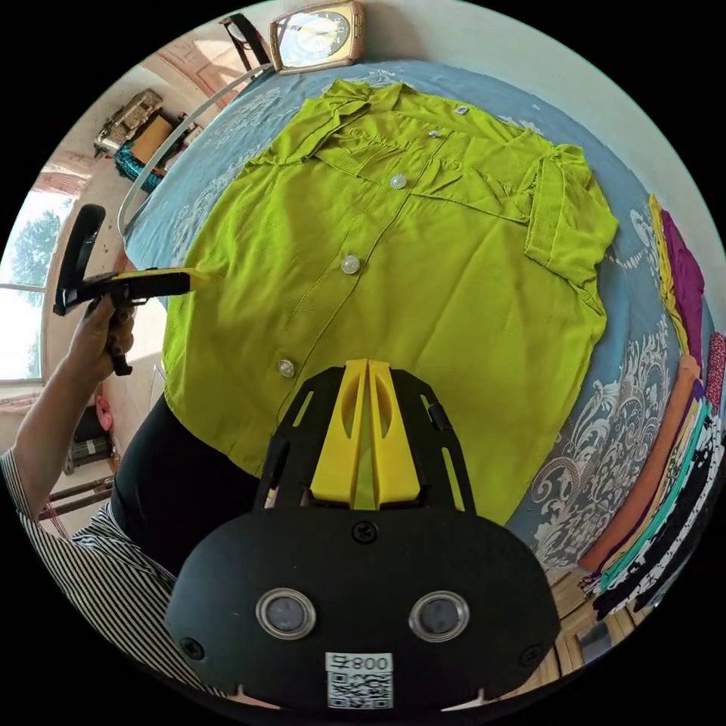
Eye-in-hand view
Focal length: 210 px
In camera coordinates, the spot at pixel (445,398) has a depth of 23.8 cm.
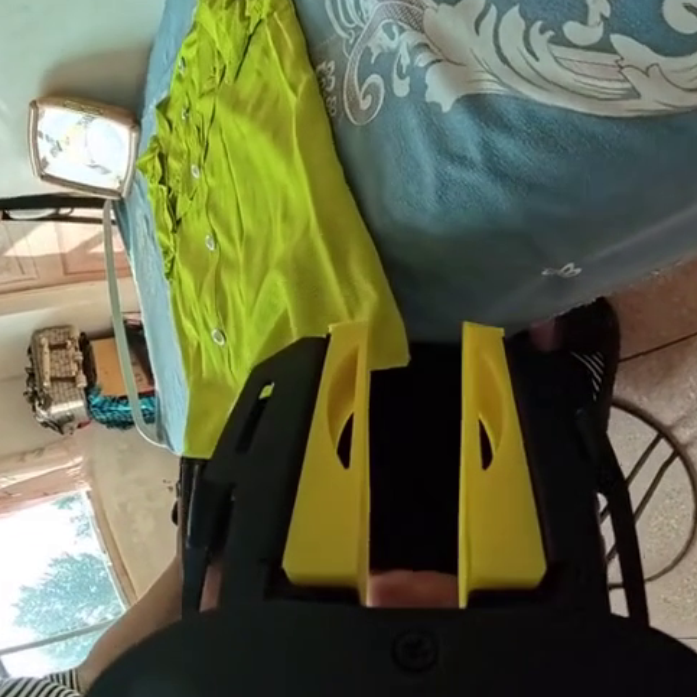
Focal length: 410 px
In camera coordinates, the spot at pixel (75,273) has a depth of 239.4 cm.
